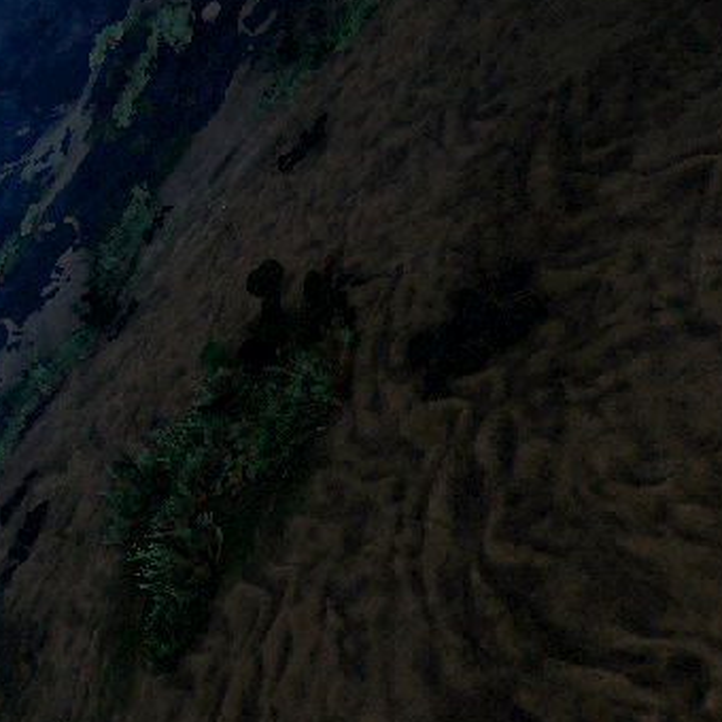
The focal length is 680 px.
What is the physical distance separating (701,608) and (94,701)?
374cm

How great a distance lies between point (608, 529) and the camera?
7.46 feet

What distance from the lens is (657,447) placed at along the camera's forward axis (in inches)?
89.7

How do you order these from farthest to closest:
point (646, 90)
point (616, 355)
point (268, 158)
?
1. point (268, 158)
2. point (646, 90)
3. point (616, 355)

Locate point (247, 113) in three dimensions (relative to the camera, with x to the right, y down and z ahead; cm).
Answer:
(-194, -416, 1105)

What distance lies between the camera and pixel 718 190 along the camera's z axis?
2646mm

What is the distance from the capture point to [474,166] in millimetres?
4233

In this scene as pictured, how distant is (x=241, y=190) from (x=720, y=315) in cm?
719

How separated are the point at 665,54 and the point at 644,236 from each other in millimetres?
1153

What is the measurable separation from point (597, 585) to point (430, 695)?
712mm

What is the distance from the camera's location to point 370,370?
12.7ft

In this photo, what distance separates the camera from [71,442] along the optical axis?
8.37 m

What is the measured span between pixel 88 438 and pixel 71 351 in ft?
12.6

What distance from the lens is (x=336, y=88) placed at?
7.70 metres

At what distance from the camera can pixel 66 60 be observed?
61.4 ft

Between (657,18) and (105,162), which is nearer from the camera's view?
(657,18)

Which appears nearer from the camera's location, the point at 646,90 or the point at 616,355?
the point at 616,355

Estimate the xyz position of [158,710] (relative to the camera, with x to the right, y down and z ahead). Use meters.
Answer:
(-1.09, 1.84, 3.63)

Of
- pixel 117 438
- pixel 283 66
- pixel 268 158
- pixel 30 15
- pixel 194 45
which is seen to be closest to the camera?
pixel 117 438

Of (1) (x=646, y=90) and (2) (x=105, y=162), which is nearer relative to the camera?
(1) (x=646, y=90)

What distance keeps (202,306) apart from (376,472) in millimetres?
4350

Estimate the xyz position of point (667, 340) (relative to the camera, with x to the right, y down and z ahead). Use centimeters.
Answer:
(106, -8, 248)

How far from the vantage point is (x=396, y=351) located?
375 centimetres
